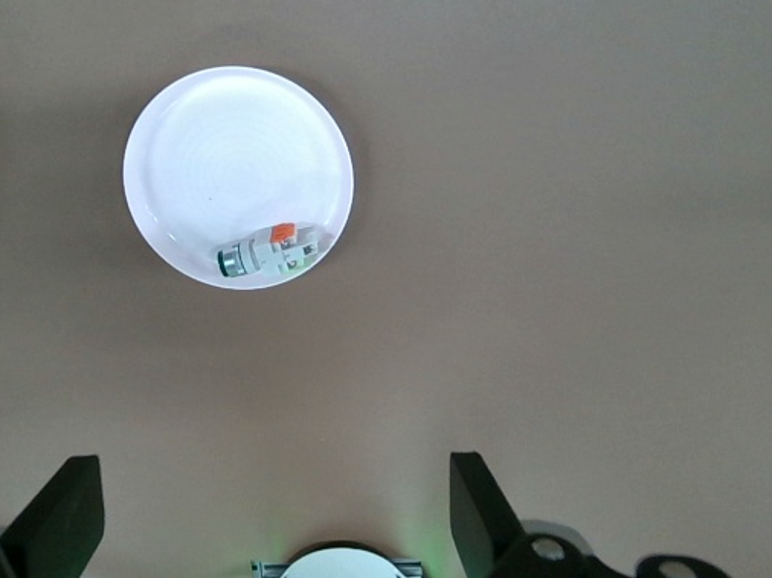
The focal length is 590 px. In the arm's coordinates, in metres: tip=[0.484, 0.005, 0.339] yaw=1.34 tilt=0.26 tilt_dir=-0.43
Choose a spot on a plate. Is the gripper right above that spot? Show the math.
Plate: pixel (235, 154)
Going straight down, the gripper lands at: (318, 169)
Error right in the image ≈ -0.066 m
Error up in the image ≈ 0.012 m
Image right, in the arm's axes = (cos(yaw), sin(yaw)) = (cos(1.34), sin(1.34)) = (0.229, 0.973)
Image up, in the arm's axes = (-sin(yaw), cos(yaw)) = (-0.973, 0.229)
Move = error right × image right + error up × image up = -0.066 × (0.229, 0.973) + 0.012 × (-0.973, 0.229) = (-0.027, -0.061) m
New position = tip + move = (0.484, 0.005) + (-0.027, -0.061) = (0.457, -0.056) m
Length of the move = √((-0.027)² + (-0.061)²) = 0.067 m
Lined up (within 0.02 m)? 0.067 ≥ 0.02, so no
